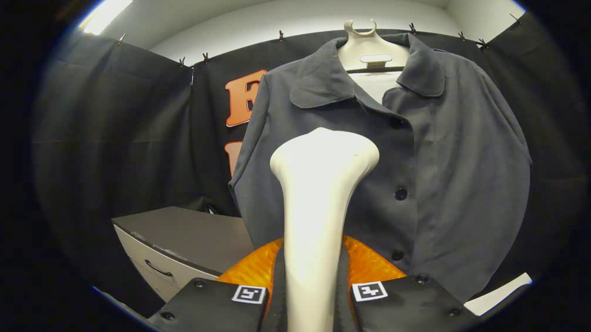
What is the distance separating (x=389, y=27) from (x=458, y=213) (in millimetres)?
1319

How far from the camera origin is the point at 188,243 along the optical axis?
1.216ft

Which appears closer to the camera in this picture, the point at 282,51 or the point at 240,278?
the point at 240,278

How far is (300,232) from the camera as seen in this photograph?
0.111 meters

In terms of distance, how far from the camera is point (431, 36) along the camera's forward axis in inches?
27.30

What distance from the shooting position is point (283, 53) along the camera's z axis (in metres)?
0.986

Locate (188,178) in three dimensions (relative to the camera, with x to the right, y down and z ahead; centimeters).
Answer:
(-67.2, 9.9, 107.8)

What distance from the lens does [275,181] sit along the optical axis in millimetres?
252

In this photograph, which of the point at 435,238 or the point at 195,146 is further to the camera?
the point at 195,146

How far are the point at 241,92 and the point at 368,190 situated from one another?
3.521 feet

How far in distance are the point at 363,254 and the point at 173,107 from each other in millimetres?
1310

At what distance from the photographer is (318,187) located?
0.124 m

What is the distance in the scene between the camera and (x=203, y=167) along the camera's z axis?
1137mm

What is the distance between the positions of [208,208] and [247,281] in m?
1.277

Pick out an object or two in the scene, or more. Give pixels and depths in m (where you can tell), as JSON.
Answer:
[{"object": "grey cabinet", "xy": [188, 238], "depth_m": 0.404}, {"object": "plain white wall", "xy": [294, 14], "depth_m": 1.387}, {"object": "dark handle", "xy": [157, 270]}, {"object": "bright rectangular ceiling light", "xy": [104, 13]}]

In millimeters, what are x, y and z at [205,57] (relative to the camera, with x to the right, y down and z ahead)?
(-722, -946, 1151)

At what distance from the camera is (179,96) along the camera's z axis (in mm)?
1045

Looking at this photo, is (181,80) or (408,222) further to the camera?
(181,80)
